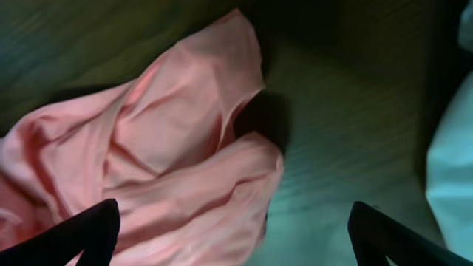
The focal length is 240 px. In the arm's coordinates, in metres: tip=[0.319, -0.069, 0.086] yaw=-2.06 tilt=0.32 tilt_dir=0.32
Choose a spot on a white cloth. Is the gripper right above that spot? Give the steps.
White cloth: pixel (451, 154)
Going straight down, the gripper lands at: (256, 168)
Error right in the picture ~ 0.112 m
Error up in the picture ~ 0.012 m
Picture right, in the arm's axes = (cos(yaw), sin(yaw)) = (cos(-2.06), sin(-2.06)) = (-0.470, -0.883)
Picture up, in the arm's axes = (-sin(yaw), cos(yaw)) = (0.883, -0.470)
Move = error right * picture right + error up * picture up = 0.112 * (-0.470, -0.883) + 0.012 * (0.883, -0.470) = (-0.042, -0.105) m
Target = tip + move = (0.319, -0.069) + (-0.042, -0.105) = (0.277, -0.174) m
Distance to move = sqrt((-0.042)**2 + (-0.105)**2) = 0.113 m
Lined up (within 0.02 m)? 0.113 >= 0.02, so no
